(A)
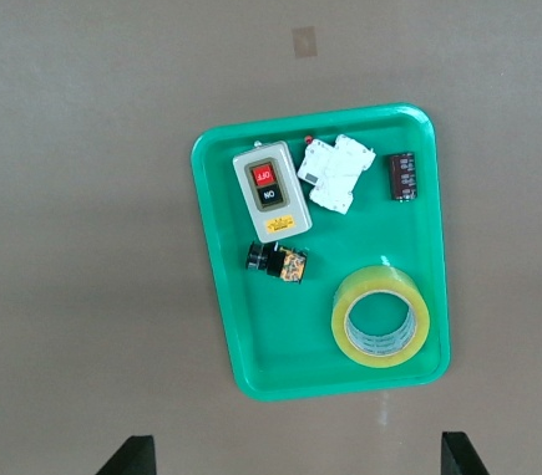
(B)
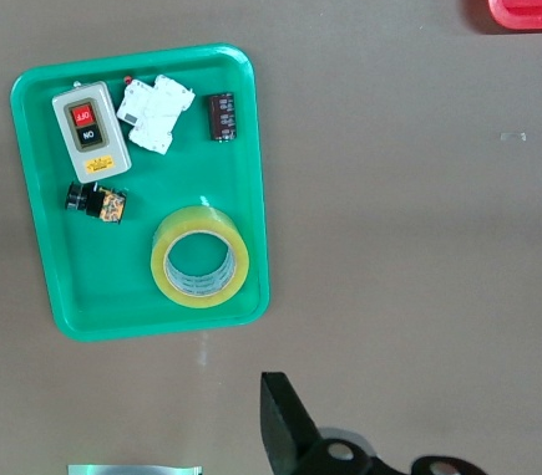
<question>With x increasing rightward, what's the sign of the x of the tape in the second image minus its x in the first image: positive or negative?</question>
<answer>negative</answer>
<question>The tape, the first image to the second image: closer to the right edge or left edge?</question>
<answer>left edge</answer>
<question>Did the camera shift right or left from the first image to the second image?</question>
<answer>right</answer>
